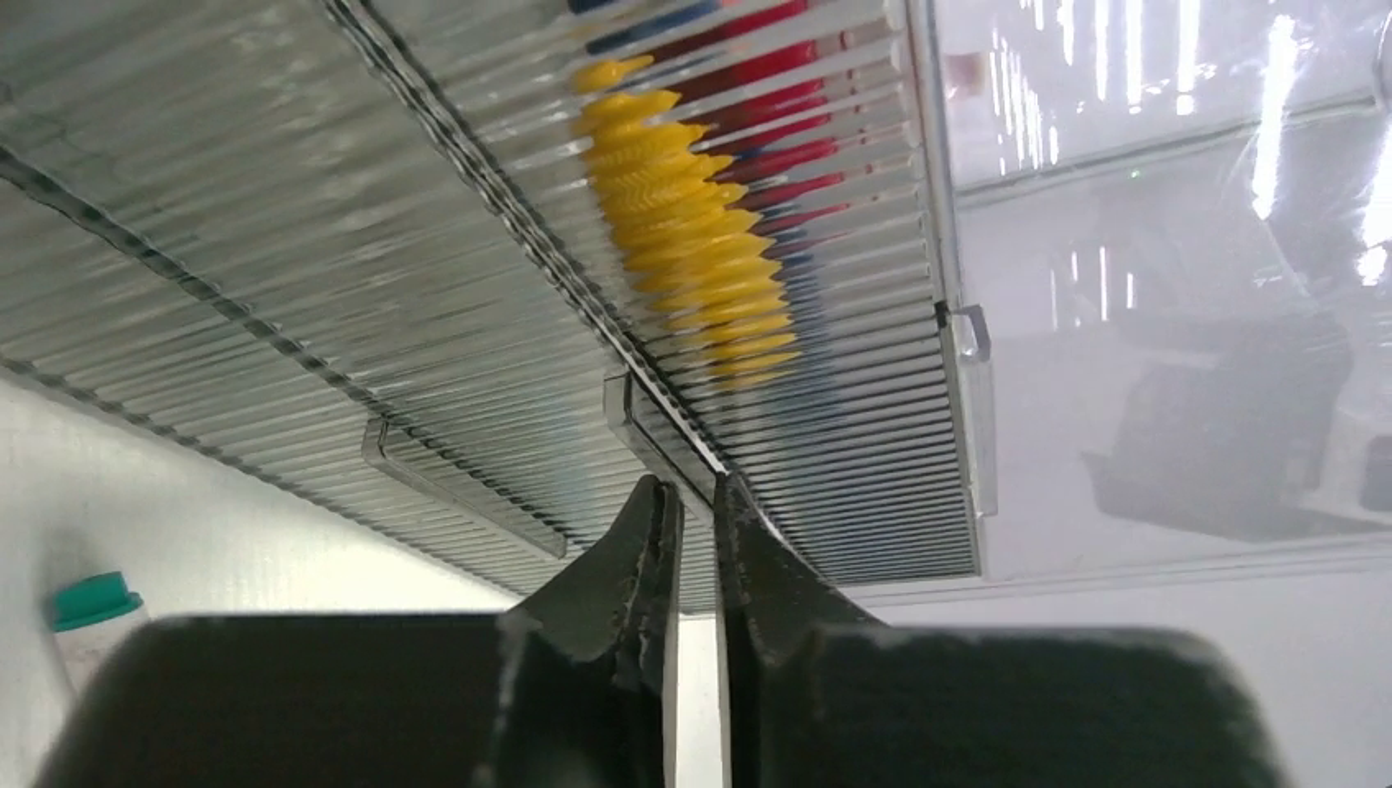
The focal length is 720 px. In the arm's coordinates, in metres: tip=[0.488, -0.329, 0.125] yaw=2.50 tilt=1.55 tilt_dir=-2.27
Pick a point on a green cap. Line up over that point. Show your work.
Green cap: pixel (94, 600)
Where the gripper would land: (296, 551)
Error right in the image ≈ -0.040 m
Error up in the image ≈ -0.027 m
Image right, in the arm's axes = (cos(yaw), sin(yaw)) = (cos(2.50), sin(2.50)) = (-0.801, 0.598)
Image up, in the arm's axes = (-sin(yaw), cos(yaw)) = (-0.598, -0.801)
Move = error right · image right + error up · image up = -0.040 · (-0.801, 0.598) + (-0.027) · (-0.598, -0.801) = (0.048, -0.002) m
Target = tip + move = (0.488, -0.329) + (0.048, -0.002) = (0.536, -0.331) m
Distance to move = √(0.048² + (-0.002)²) = 0.048 m
Lined up already (within 0.02 m)? 0.048 ≥ 0.02, so no
